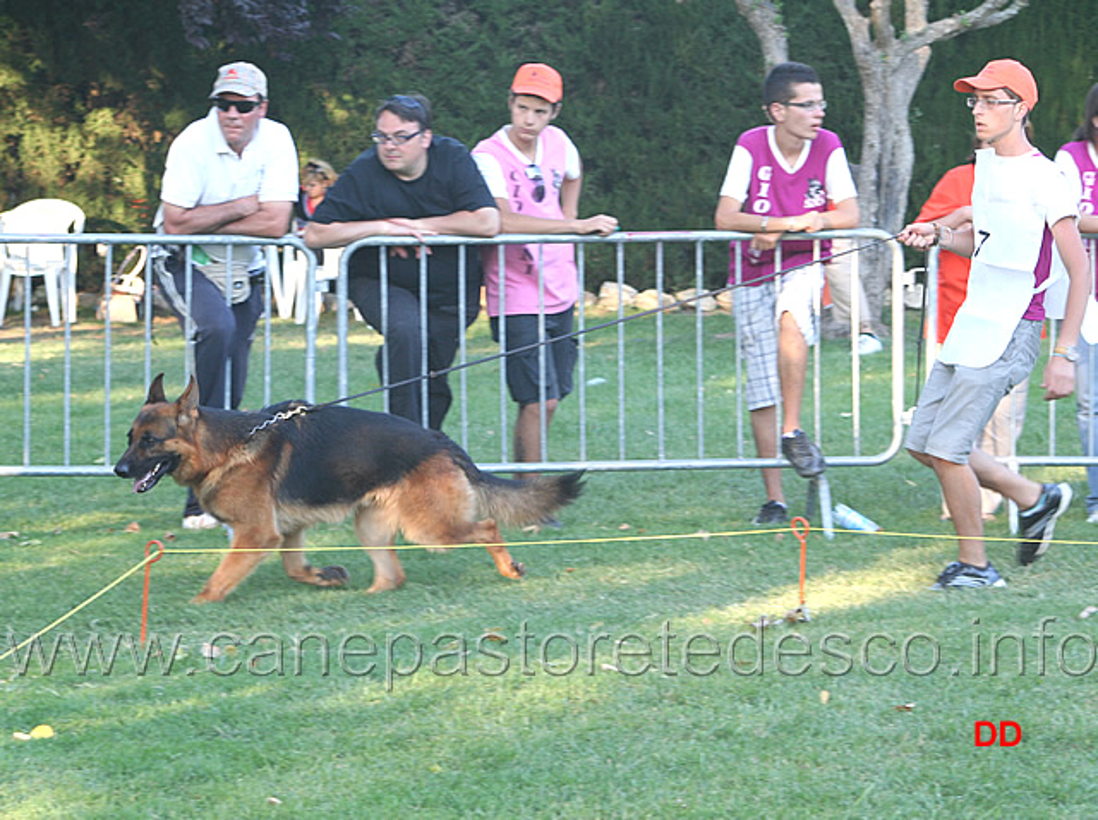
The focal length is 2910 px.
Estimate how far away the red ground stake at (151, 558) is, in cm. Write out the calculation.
Edge pixels: (159, 540), (139, 641)
Physical size ≈ 36.3 cm
Apparent size = √((159 − 139)² + (641 − 540)²) = 103 px
Distance = focal length × physical size ÷ apparent size = 2910 × 36.3 ÷ 103 = 1025.6 cm
